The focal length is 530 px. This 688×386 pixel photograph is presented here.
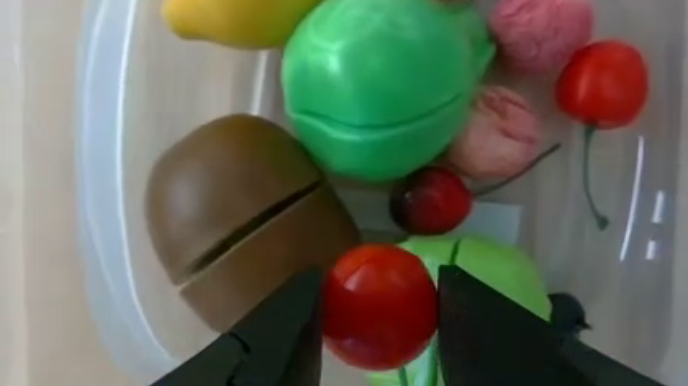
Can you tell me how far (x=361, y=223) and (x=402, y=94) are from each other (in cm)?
5.2

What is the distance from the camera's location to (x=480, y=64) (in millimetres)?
148

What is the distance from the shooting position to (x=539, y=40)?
0.150 meters

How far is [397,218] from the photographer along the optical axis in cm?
15.9

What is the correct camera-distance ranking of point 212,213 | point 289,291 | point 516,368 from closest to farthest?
point 516,368 → point 289,291 → point 212,213

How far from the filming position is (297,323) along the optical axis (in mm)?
76

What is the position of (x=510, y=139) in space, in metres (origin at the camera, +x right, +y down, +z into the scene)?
(0.047, -0.015, 0.151)

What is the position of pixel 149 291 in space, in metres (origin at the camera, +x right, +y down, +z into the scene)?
(-0.067, 0.034, 0.181)

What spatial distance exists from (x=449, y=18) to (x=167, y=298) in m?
0.127

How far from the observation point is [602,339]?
0.164 metres

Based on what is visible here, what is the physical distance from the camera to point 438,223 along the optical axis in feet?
0.505

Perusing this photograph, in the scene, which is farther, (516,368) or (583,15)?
(583,15)

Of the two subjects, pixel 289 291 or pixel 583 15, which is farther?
pixel 583 15

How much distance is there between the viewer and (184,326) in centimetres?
18.0

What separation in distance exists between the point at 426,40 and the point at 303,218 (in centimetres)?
5.6

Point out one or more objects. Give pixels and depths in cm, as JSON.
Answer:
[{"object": "red berry", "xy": [375, 308], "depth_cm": 9.8}]

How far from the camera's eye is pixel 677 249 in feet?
0.521

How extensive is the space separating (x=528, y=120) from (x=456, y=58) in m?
0.032
